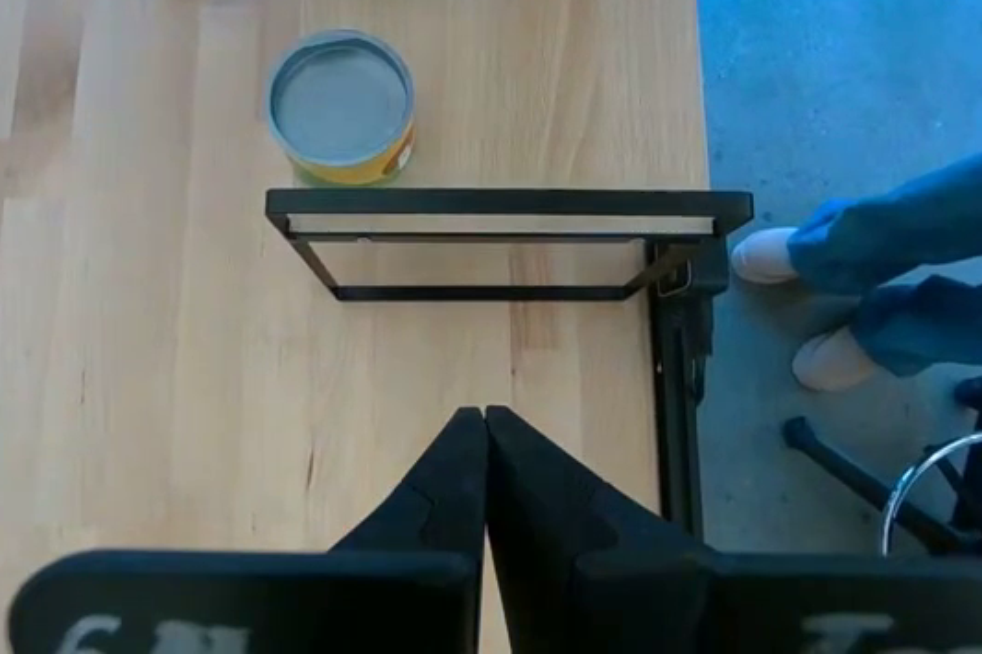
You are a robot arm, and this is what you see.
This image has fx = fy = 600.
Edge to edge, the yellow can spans 2.5in.
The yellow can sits 10.4in from the camera.
